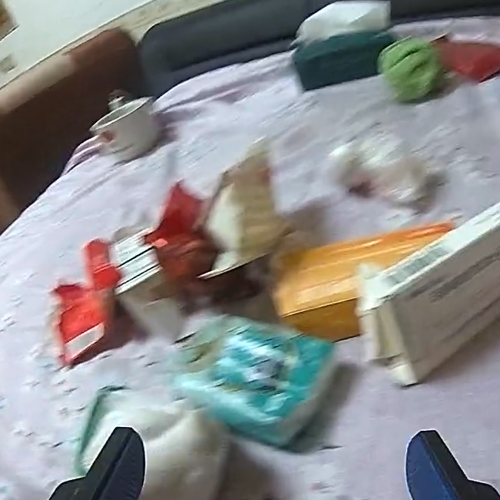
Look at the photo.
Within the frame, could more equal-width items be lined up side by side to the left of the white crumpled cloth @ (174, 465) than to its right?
No.

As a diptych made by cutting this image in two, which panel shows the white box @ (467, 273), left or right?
Right.

